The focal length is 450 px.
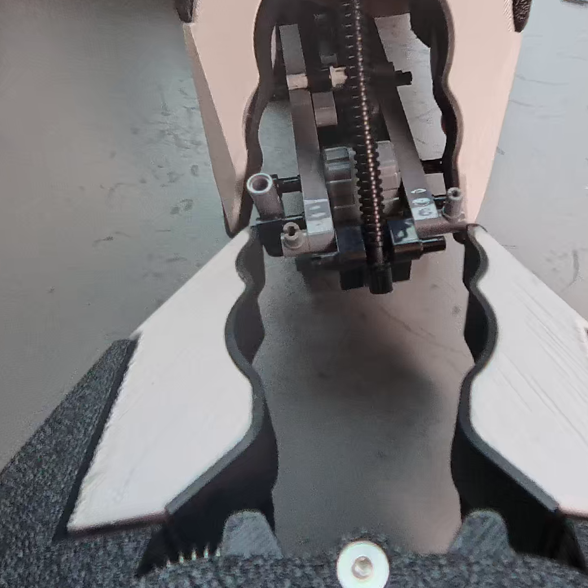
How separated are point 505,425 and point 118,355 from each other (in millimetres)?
71

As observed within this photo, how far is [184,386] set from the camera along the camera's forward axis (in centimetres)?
8.5

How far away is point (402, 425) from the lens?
0.159 meters

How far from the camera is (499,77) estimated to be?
12.5 centimetres

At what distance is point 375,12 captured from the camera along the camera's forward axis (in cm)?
17.8

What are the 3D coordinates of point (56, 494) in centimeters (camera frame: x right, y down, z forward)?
(-3.2, 2.7, 7.0)

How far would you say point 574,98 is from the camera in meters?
0.203

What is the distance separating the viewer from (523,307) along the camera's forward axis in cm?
9.2

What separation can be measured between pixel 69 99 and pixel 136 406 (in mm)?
224

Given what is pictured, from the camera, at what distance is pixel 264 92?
0.144 m

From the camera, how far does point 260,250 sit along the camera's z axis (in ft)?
0.435

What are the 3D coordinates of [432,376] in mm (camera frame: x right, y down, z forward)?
(53, 30, 164)

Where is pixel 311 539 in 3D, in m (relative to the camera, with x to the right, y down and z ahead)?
(0.007, 0.078, 0.150)

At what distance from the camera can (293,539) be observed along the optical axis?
151mm
